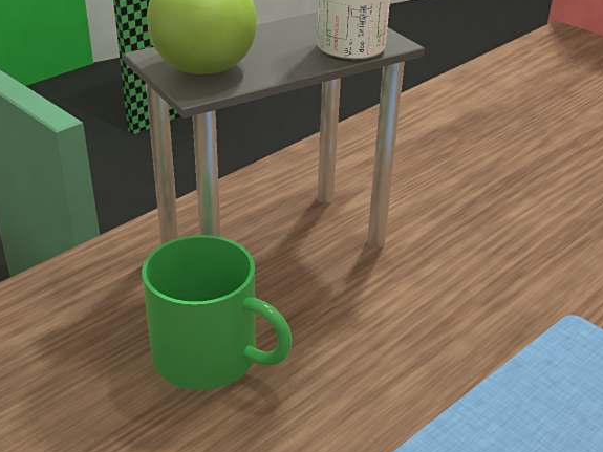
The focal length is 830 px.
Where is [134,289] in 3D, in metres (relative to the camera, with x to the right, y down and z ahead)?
(-0.141, 0.054, 0.696)

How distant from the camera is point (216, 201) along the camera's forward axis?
62.3 centimetres

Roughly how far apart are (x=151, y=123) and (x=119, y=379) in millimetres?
204

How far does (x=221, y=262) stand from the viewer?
631mm

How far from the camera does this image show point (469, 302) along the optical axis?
0.694m

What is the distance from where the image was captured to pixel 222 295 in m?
0.649

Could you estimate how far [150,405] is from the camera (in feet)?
1.939

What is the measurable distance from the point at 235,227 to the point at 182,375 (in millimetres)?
209

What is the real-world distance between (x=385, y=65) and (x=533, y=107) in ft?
1.329

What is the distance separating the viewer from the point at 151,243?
75.0 centimetres

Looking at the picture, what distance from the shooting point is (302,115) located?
2.776m

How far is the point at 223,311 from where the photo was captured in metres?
0.568

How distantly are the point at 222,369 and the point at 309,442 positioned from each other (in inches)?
3.27

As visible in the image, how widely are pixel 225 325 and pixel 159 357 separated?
63mm

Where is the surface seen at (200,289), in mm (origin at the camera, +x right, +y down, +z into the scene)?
(-79, 50, 649)

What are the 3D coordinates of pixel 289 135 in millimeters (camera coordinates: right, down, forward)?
(-38, -288, 2663)

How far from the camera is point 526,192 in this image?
0.836 metres
